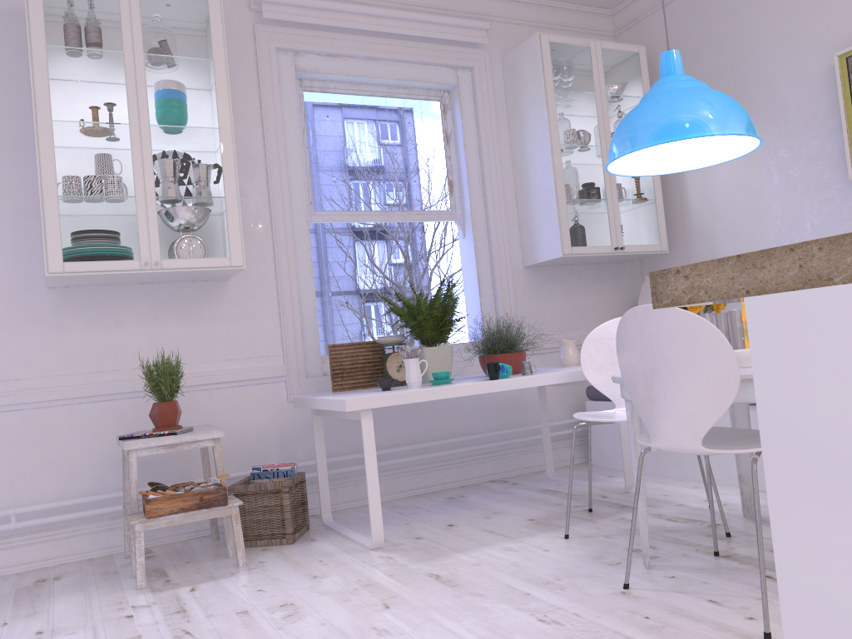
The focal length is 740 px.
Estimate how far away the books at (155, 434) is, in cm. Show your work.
Edge pixels: (117, 437), (193, 429)
Actual size ≈ 31.9 cm
Apparent size = √((193 - 117)² + (437 - 429)²) = 76 px
Depth = focal length × actual size / apparent size = 740 × 31.9 / 76 = 310.6 cm
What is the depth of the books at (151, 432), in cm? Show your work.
Edge pixels: (118, 437), (192, 429)
Actual size ≈ 31.7 cm
Apparent size = √((192 - 118)² + (437 - 429)²) = 74 px
Depth = focal length × actual size / apparent size = 740 × 31.7 / 74 = 317.0 cm
